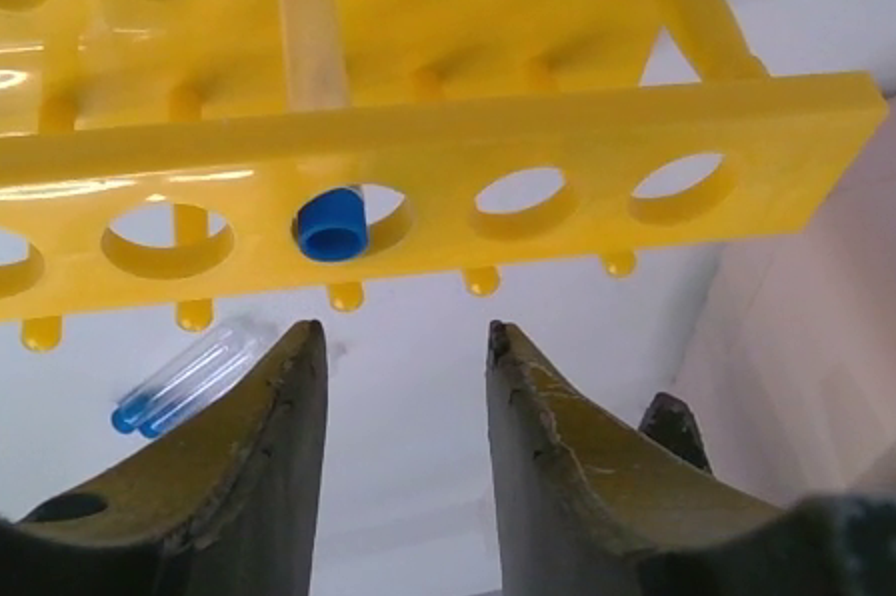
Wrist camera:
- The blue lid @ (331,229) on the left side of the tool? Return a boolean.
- true
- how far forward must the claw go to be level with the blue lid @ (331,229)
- Close to 0.021 meters.
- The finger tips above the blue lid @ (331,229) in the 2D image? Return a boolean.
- False.
